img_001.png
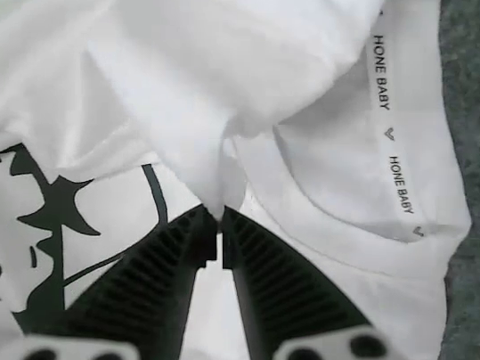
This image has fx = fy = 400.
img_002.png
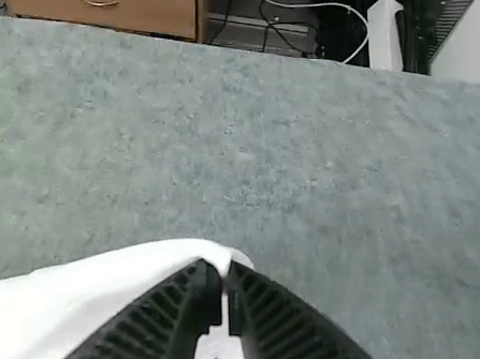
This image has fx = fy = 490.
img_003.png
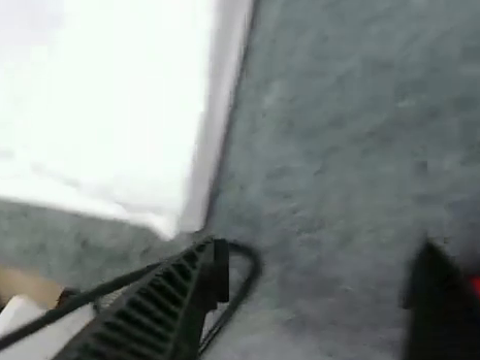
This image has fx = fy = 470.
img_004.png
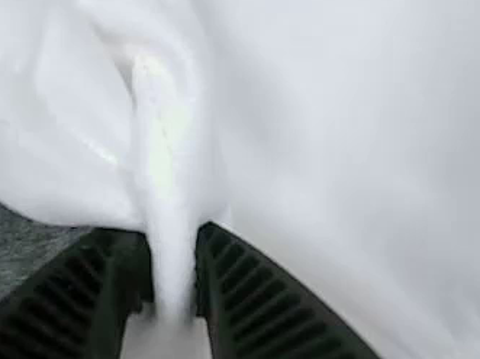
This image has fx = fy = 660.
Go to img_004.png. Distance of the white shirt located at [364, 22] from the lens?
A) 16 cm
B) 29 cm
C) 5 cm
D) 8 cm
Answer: A) 16 cm
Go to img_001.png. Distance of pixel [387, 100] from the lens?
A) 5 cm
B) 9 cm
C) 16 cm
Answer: C) 16 cm
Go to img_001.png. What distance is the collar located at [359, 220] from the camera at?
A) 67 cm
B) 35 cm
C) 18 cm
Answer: C) 18 cm
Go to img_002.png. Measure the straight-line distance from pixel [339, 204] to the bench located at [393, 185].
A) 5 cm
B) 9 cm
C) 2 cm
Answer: A) 5 cm
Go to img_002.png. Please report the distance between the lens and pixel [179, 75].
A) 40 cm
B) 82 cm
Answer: A) 40 cm
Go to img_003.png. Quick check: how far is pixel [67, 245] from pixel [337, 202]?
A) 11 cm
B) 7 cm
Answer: A) 11 cm
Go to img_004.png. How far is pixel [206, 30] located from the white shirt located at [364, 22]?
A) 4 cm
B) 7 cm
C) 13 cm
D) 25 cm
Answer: A) 4 cm
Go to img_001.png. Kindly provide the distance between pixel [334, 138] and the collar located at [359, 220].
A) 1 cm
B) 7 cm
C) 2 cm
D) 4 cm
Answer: D) 4 cm
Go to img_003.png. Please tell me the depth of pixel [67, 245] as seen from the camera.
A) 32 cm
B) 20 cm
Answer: B) 20 cm
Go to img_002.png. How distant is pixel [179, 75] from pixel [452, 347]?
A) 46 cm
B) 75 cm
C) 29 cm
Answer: C) 29 cm
